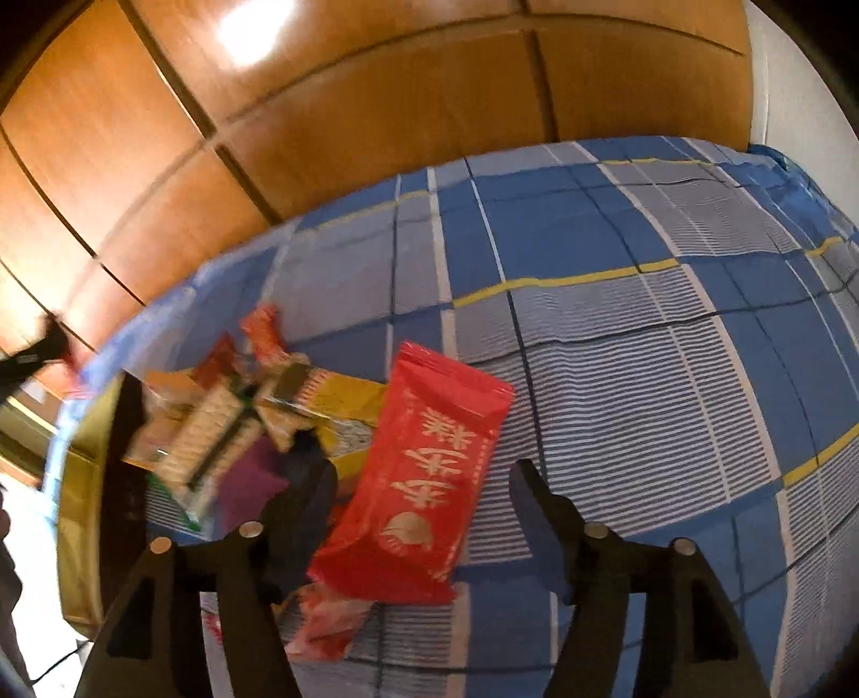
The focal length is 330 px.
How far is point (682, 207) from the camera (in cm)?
18.9
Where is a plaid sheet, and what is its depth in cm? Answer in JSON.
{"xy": [643, 376], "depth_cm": 14.4}
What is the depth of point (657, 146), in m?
0.241
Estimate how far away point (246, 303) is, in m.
0.292
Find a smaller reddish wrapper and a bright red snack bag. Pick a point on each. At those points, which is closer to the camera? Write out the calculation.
Smaller reddish wrapper: pixel (328, 623), depth: about 10.3 cm
Bright red snack bag: pixel (423, 472), depth: about 12.8 cm
Depths: 10.3 < 12.8
Closer to the camera: smaller reddish wrapper
